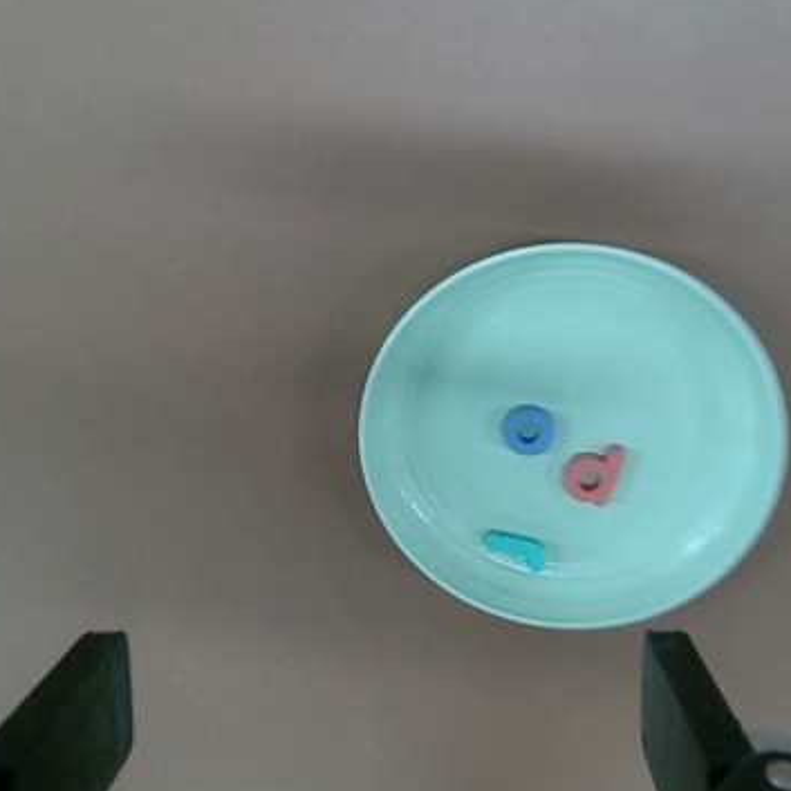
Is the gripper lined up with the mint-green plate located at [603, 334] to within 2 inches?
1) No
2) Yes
1
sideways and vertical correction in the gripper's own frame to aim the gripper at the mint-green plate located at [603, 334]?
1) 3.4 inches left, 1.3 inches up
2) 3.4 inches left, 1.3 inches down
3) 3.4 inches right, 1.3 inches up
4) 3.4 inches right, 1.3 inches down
3
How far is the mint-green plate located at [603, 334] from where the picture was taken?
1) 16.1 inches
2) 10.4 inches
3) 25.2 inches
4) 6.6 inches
1
